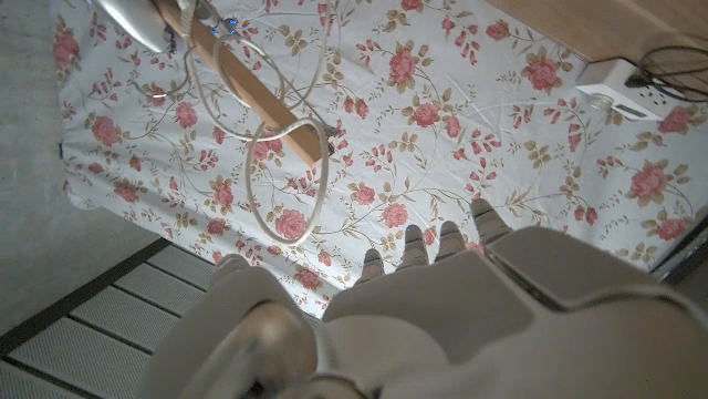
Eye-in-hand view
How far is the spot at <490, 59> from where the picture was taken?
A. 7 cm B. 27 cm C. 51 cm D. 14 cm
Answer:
C. 51 cm
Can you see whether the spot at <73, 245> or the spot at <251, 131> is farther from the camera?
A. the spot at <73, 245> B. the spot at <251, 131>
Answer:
A. the spot at <73, 245>
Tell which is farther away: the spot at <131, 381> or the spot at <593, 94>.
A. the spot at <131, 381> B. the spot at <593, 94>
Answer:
A. the spot at <131, 381>
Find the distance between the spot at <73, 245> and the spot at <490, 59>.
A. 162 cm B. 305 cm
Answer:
A. 162 cm
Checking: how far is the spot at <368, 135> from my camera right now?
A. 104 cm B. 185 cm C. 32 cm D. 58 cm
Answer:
D. 58 cm
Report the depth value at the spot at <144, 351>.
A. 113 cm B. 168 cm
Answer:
A. 113 cm
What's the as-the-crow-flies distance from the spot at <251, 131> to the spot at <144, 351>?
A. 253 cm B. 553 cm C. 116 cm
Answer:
C. 116 cm
